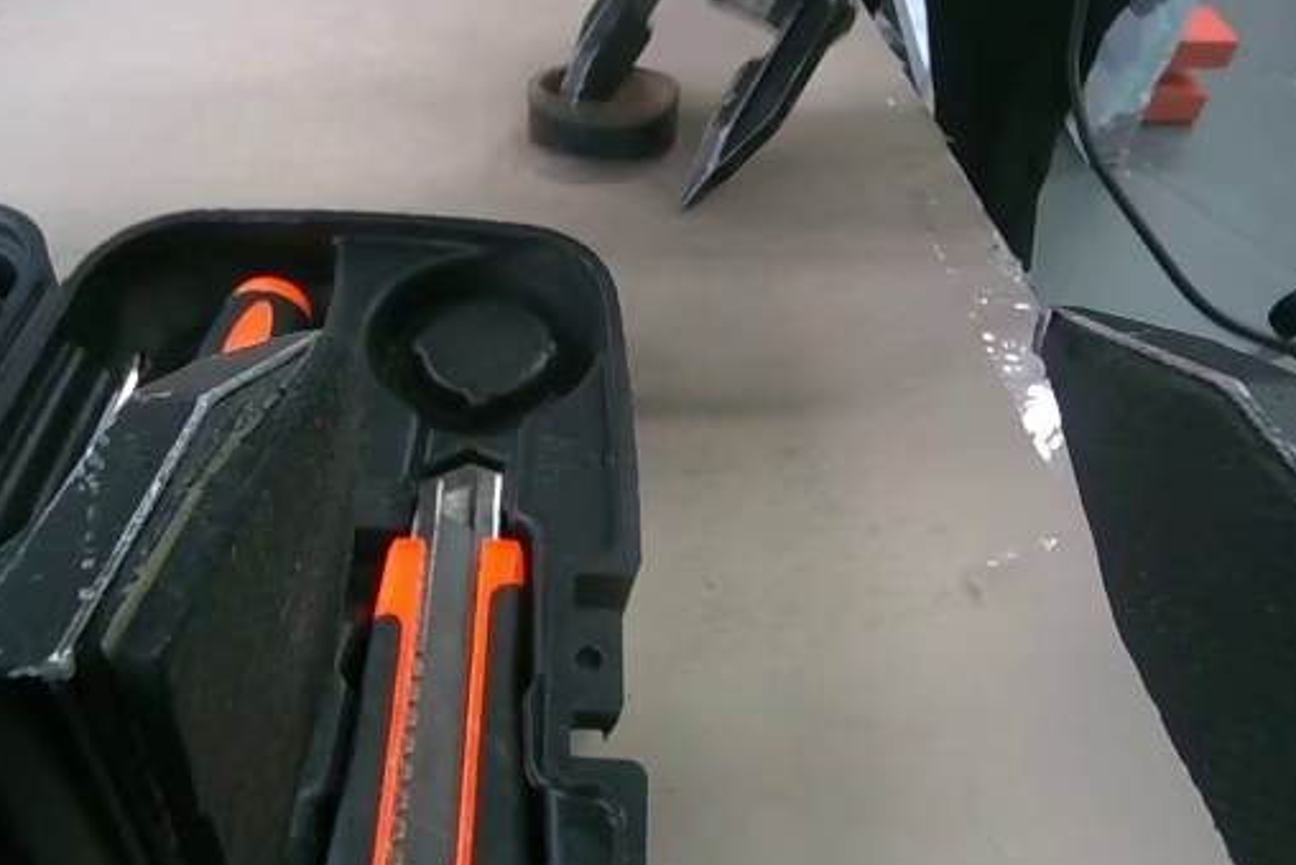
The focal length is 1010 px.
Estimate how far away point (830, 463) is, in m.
0.240
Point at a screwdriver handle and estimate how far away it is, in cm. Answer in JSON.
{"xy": [269, 307], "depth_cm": 24.4}
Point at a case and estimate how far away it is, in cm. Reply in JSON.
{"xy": [75, 649], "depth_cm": 5.5}
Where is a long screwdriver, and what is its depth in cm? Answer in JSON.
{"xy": [432, 830], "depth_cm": 16.6}
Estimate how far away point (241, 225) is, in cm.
25.5
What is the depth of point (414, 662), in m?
0.183
